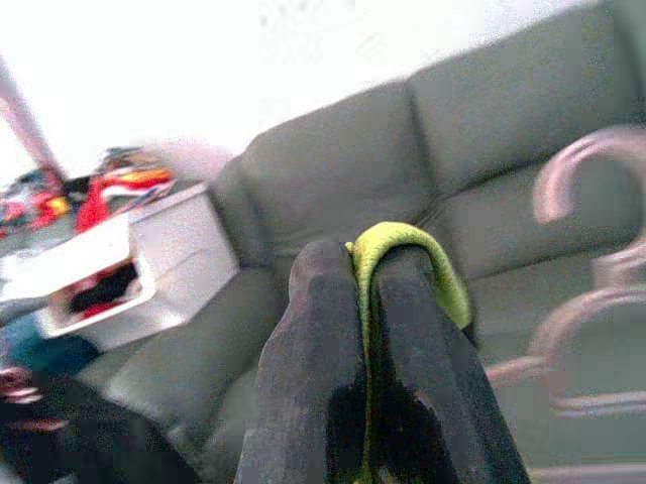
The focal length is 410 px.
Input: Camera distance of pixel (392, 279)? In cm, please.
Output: 7.4 centimetres
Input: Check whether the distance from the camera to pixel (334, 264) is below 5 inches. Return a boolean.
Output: true
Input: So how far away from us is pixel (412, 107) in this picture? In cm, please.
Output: 105.1 centimetres
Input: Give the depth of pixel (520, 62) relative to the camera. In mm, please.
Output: 982 millimetres
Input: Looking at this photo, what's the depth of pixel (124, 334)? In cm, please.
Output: 95.4 centimetres
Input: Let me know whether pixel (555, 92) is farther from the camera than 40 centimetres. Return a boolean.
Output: true
